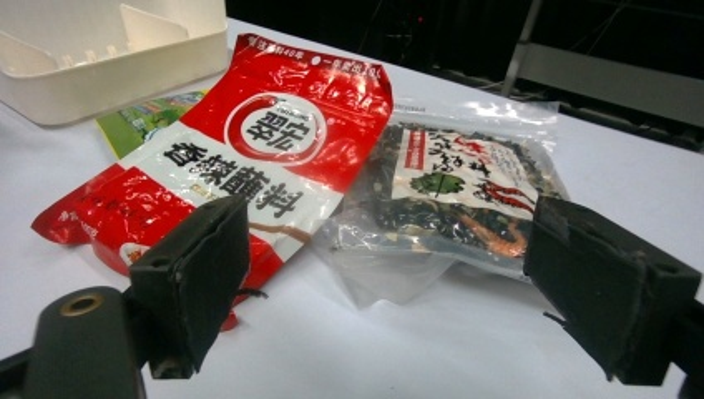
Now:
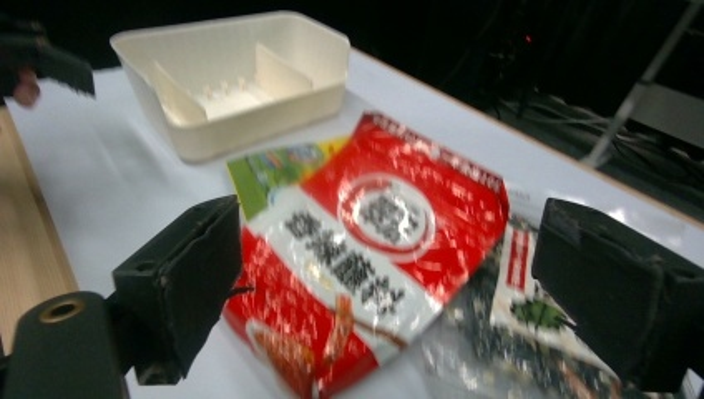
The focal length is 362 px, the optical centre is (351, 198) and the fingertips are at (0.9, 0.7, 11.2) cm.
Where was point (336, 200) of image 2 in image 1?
[220, 125]
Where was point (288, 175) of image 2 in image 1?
[168, 117]
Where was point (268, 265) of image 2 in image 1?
[145, 192]
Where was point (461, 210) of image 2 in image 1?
[350, 109]
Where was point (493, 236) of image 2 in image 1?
[384, 125]
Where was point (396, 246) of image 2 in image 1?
[289, 154]
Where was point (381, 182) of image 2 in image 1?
[265, 99]
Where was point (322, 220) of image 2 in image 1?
[208, 145]
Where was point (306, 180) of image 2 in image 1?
[186, 114]
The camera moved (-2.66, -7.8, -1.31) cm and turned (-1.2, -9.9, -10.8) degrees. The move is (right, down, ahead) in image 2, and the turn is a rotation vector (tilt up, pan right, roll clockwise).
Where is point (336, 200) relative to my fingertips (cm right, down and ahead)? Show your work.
Match in image 1: (220, 125)
Lens distortion: small
Corrected for the turn = (220, 125) rotated by (1.2, 9.9, 10.8) degrees = (302, 104)
Disparity in y = 104 - 200 = -96 px
Pixels from centre = 104 - 198 = -94 px
Depth = (focal length × move down - pixels from centre × move ahead) / disparity = (362 × (-7.8) - (-94) × (-1.31)) / (-96) = (-2823.6 - 123.14) / (-96) = -2946.74 / (-96) = 30.7 cm
Right of the camera = (x - centre x) × depth / focal length = (336 - 351) × 30.7 / 362 = -1.3 cm
Down from the camera = (y - centre y) × depth / focal length = (200 - 198) × 30.7 / 362 = 0.2 cm
From the fingertips = (right, down, depth) - fingertips = (-1.3, 0.2, 30.7) - (0.9, 0.7, 11.2) = (-2.2, -0.5, 19.5) cm
Between the fingers? no
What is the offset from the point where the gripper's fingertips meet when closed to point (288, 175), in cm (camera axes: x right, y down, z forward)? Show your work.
Match in image 1: (168, 117)
Lens distortion: small
Corrected for the turn = (168, 117) rotated by (1.2, 9.9, 10.8) degrees = (257, 89)
Disparity in y = 89 - 175 = -86 px
Pixels from centre = 89 - 198 = -109 px
Depth = (focal length × move down - pixels from centre × move ahead) / disparity = (362 × (-7.8) - (-109) × (-1.31)) / (-86) = (-2823.6 - 142.79) / (-86) = -2966.39 / (-86) = 34.5 cm
Right of the camera = (x - centre x) × depth / focal length = (288 - 351) × 34.5 / 362 = -6.0 cm
Down from the camera = (y - centre y) × depth / focal length = (175 - 198) × 34.5 / 362 = -2.2 cm
From the fingertips = (right, down, depth) - fingertips = (-6.0, -2.2, 34.5) - (0.9, 0.7, 11.2) = (-6.9, -2.9, 23.3) cm
Between the fingers? no
